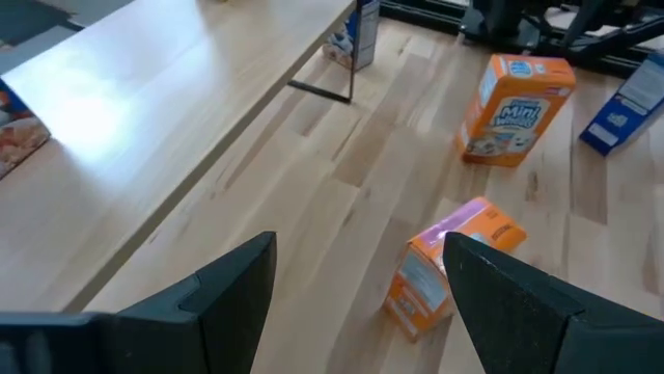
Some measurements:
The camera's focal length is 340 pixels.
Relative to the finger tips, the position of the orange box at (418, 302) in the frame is lower.
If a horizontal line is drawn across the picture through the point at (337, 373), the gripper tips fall above it.
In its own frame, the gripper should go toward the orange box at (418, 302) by 2.0 in right and 4.1 in down.
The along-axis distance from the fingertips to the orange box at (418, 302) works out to 4.1 in.
